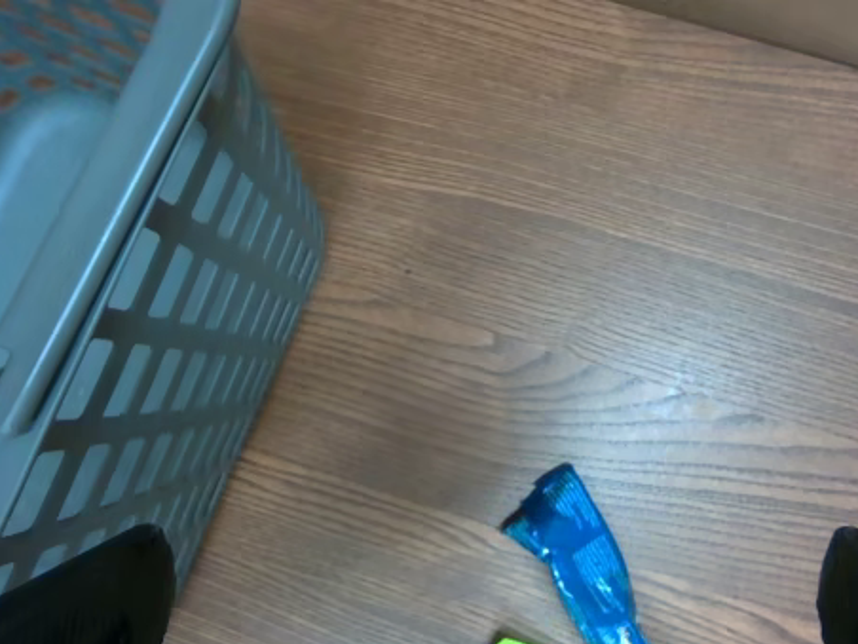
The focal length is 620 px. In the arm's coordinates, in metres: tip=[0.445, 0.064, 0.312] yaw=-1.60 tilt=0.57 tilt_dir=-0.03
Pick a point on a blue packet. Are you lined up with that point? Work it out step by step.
Blue packet: at (557, 529)
Spot straight below the gripper: (482, 451)
Error right in the picture ≈ 0.046 m
Error up in the picture ≈ -0.045 m
Picture right, in the arm's axes = (cos(yaw), sin(yaw)) = (cos(-1.60), sin(-1.60)) = (-0.029, -1.000)
Picture up, in the arm's axes = (-sin(yaw), cos(yaw)) = (1.000, -0.029)
Move = error right × picture right + error up × picture up = 0.046 × (-0.029, -1.000) + (-0.045) × (1.000, -0.029) = (-0.046, -0.045) m
Target = tip + move = (0.445, 0.064) + (-0.046, -0.045) = (0.399, 0.019) m
Length of the move = √((-0.046)² + (-0.045)²) = 0.064 m
Lined up (within 0.02 m)? 0.064 ≥ 0.02, so no
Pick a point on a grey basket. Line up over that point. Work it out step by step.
Grey basket: at (101, 228)
Spot straight below the gripper: (482, 451)
Error right in the picture ≈ -0.090 m
Error up in the picture ≈ 0.065 m
Picture right, in the arm's axes = (cos(yaw), sin(yaw)) = (cos(-1.60), sin(-1.60)) = (-0.029, -1.000)
Picture up, in the arm's axes = (-sin(yaw), cos(yaw)) = (1.000, -0.029)
Move = error right × picture right + error up × picture up = -0.090 × (-0.029, -1.000) + 0.065 × (1.000, -0.029) = (0.068, 0.088) m
Target = tip + move = (0.445, 0.064) + (0.068, 0.088) = (0.513, 0.152) m
Length of the move = √(0.068² + 0.088²) = 0.111 m
Lined up before moving (within 0.02 m)? 0.111 ≥ 0.02, so no
